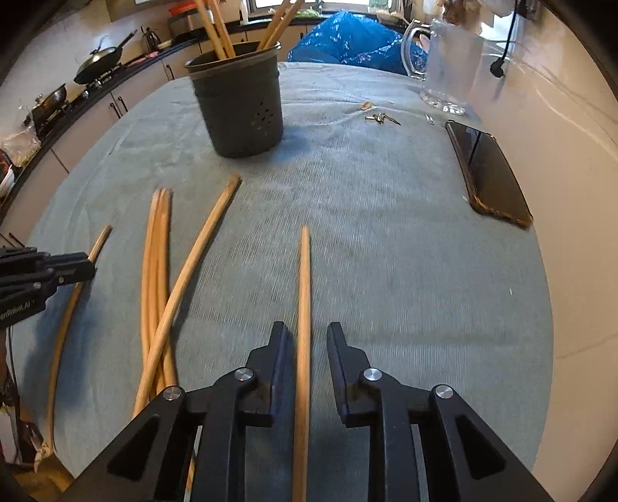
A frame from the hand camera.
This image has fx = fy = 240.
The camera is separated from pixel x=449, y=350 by 11.7cm.
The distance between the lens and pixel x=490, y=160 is 18.7cm.
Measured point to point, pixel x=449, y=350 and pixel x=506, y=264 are 9.6cm apart.
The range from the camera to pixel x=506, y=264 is 14.0cm.
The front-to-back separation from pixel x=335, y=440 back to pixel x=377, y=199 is 7.1cm.
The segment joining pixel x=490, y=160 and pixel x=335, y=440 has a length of 30.0cm.
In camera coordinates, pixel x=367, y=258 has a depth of 14.8cm.
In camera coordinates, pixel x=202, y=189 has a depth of 18.4cm.
